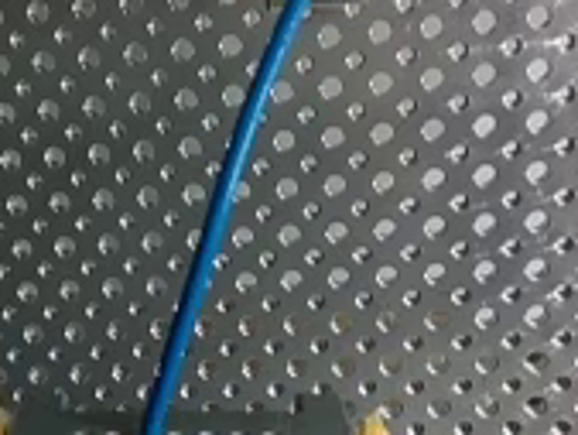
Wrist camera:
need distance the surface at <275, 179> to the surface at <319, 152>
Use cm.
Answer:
~2.2 cm
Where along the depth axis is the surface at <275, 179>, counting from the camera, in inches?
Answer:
~17.3 in
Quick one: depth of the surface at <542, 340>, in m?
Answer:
~0.448 m
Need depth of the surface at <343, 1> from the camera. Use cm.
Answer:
~42.3 cm
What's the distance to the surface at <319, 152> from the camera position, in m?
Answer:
~0.437 m
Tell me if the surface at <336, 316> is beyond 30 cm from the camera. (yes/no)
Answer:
yes
